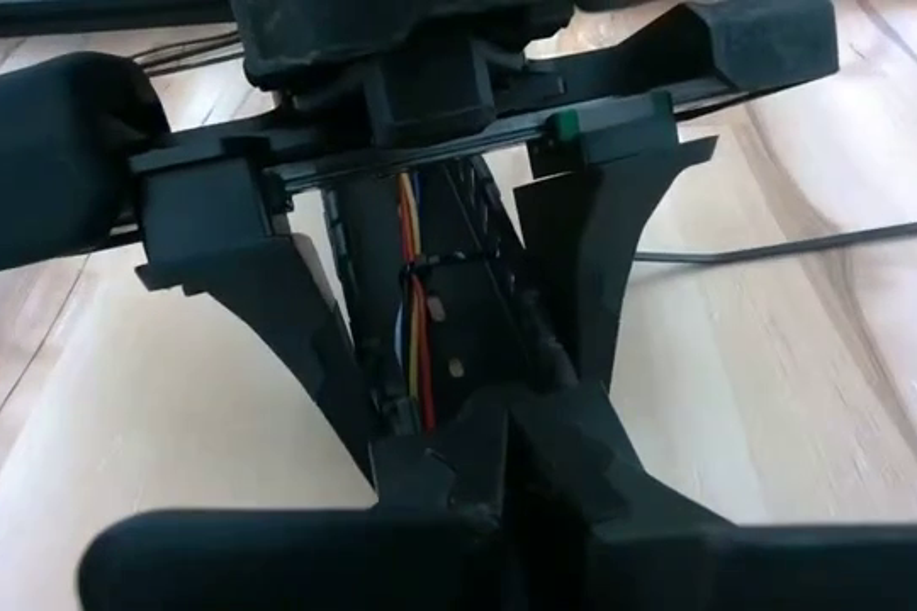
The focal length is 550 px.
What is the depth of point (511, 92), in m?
0.119
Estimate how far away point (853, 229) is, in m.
0.175
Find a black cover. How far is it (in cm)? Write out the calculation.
Position in the image: (22, 136)
Endpoints: (5, 75), (48, 257)
Size in the image = sqrt((48 - 5)**2 + (257 - 75)**2) = 187 px
Actual size ~ 2.9 cm
Distance = focal length * actual size / size in the image = 550 * 2.9 / 187 = 8.5 cm
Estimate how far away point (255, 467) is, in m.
0.149
